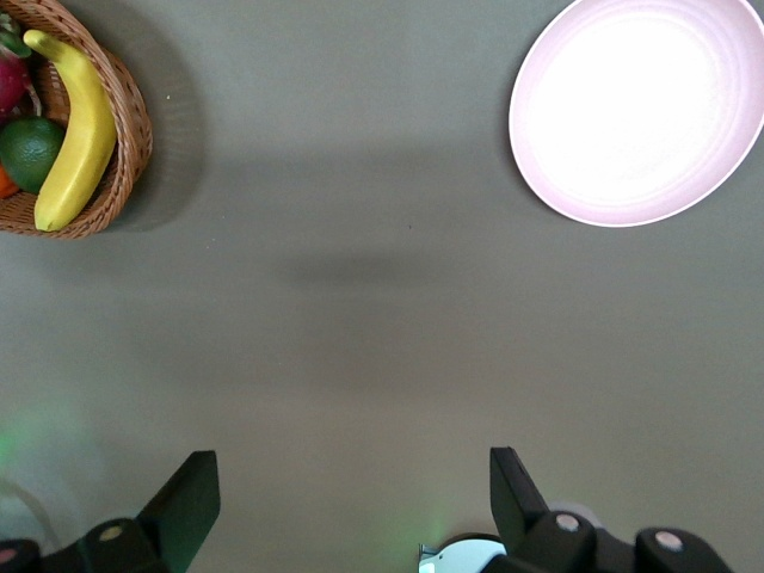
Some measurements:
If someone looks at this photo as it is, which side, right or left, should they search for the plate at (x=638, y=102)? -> Right
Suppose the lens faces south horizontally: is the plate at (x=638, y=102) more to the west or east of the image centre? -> West
